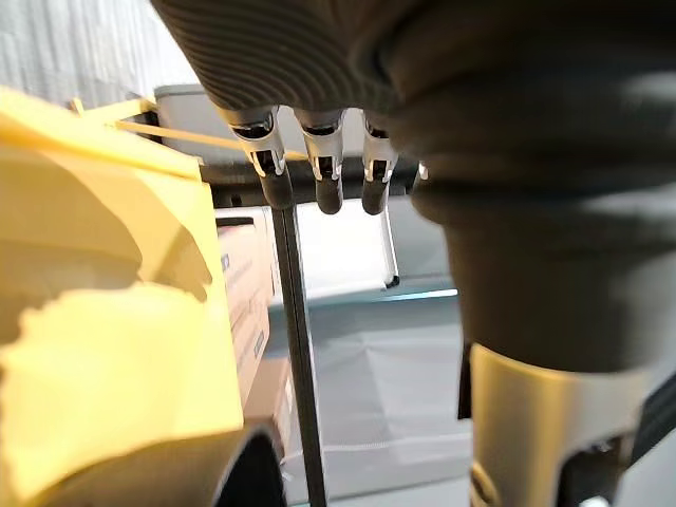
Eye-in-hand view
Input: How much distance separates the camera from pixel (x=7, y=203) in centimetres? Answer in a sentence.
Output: That's 6.9 cm.
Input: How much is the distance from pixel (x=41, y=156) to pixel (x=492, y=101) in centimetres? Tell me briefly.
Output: 10.2 cm
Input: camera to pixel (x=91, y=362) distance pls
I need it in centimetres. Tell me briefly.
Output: 8.5 cm, roughly.
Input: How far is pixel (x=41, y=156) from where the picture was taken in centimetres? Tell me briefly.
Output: Looks like 7.8 cm.
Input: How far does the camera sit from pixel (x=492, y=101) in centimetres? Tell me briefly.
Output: 4.8 cm.
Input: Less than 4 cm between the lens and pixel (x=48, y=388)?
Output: no
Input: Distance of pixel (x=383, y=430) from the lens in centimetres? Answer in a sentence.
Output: That's 100.7 cm.
